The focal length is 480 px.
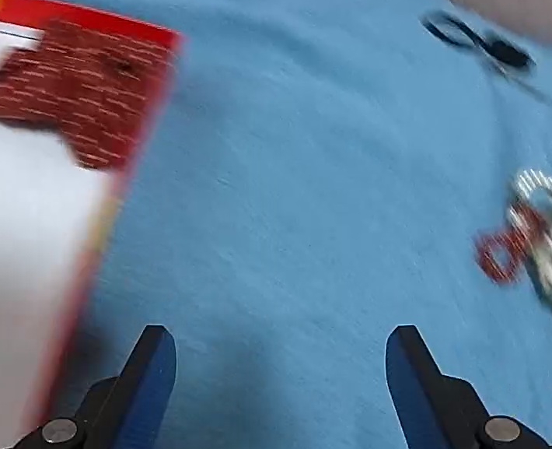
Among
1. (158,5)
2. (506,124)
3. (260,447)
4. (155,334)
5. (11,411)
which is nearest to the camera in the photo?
(155,334)

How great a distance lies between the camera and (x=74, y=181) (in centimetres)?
20.1

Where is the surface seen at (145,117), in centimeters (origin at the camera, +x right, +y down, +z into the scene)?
(-5.9, -4.8, 20.9)

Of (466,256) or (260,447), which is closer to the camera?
(260,447)

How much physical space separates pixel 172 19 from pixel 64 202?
163mm

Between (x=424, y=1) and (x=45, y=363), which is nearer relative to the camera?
(x=45, y=363)

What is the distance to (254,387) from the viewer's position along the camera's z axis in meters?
0.18

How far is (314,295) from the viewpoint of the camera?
0.681 ft

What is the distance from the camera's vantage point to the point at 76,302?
0.568ft

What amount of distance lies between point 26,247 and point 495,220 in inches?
9.97

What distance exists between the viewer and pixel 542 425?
0.20 m

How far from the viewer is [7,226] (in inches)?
7.04

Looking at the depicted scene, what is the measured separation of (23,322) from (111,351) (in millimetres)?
36

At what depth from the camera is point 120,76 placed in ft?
0.69

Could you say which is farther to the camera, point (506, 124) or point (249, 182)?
point (506, 124)

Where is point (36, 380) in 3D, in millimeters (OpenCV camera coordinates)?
(-86, 56, 150)

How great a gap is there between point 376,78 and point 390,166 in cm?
8.4

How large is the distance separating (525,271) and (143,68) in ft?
0.78

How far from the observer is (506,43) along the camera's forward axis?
16.38 inches

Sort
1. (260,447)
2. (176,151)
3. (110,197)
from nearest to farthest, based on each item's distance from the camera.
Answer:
1. (260,447)
2. (110,197)
3. (176,151)

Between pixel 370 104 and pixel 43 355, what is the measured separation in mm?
239

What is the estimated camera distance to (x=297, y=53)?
1.007 ft

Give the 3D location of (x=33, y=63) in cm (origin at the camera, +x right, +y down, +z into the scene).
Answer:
(-11.8, -7.7, 20.0)
